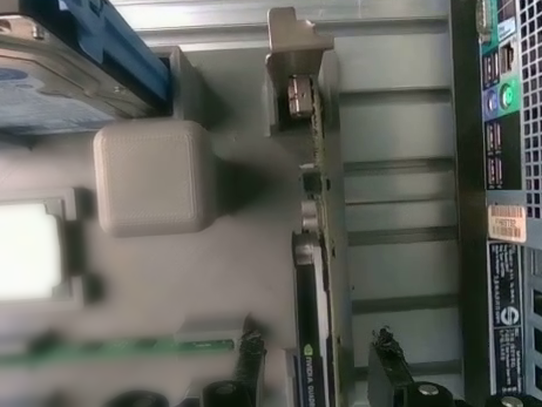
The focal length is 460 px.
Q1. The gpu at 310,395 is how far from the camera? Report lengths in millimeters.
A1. 187 mm

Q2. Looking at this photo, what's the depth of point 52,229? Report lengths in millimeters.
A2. 244 mm

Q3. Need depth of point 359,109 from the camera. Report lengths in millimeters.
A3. 262 mm

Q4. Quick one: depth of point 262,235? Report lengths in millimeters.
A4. 259 mm

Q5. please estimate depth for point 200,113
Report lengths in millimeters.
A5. 251 mm

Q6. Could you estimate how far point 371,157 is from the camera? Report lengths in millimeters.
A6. 262 mm

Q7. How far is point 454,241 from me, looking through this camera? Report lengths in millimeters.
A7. 260 mm

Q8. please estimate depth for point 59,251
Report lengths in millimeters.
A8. 244 mm

